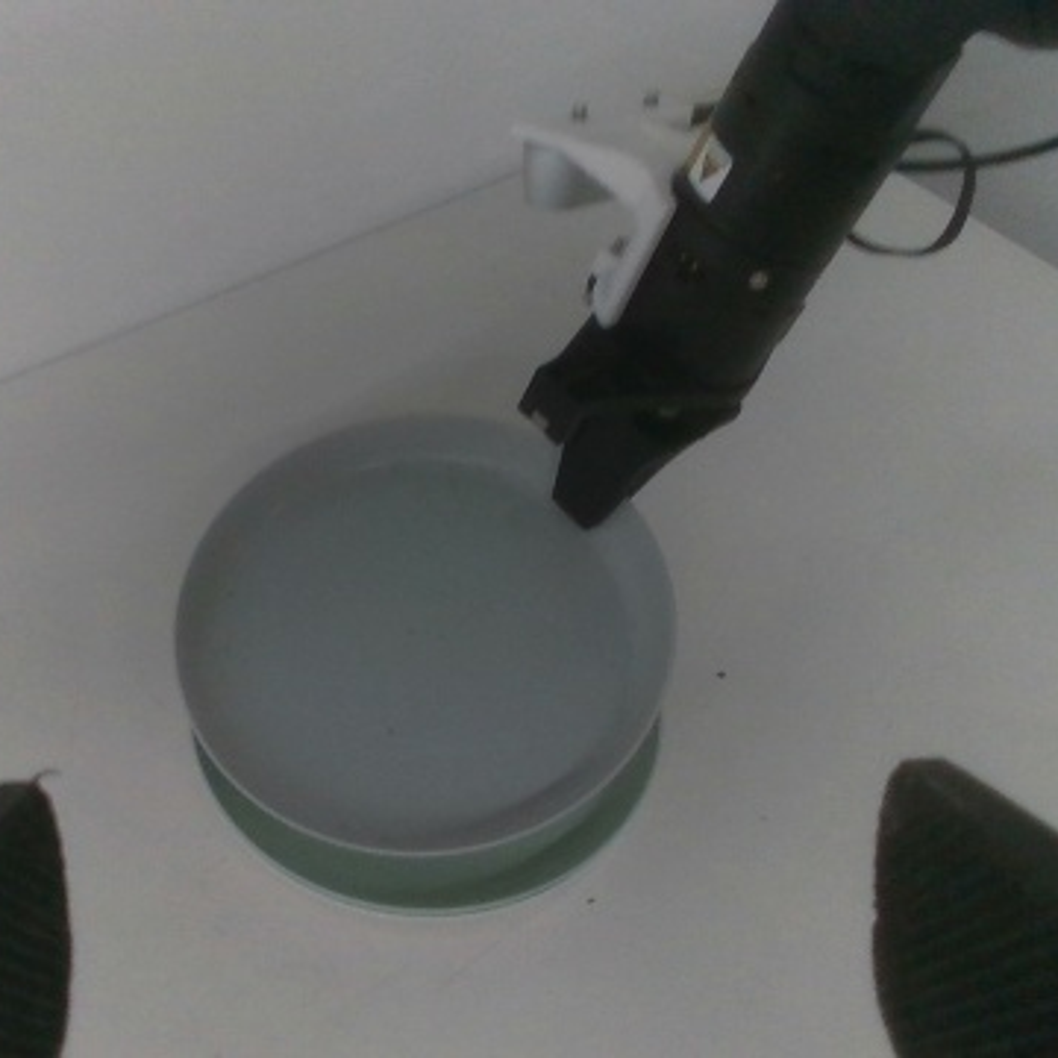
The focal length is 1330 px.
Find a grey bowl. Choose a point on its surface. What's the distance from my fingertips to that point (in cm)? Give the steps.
Where the fingertips would meet: at (469, 876), depth ≈ 11.9 cm
Grey bowl: at (427, 615), depth ≈ 51.9 cm
Ahead = object depth − fingertip depth = 51.9 − 11.9 = 40.0 cm
Right of the fingertips ≈ -0.3 cm
Down from the fingertips ≈ 0.2 cm
Total distance = √(ahead² + right² + down²) = √(40.0² + (-0.3)² + 0.2²) = 40.0 cm
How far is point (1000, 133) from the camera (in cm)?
90.9
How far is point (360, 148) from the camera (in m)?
0.739
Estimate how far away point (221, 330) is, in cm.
73.7
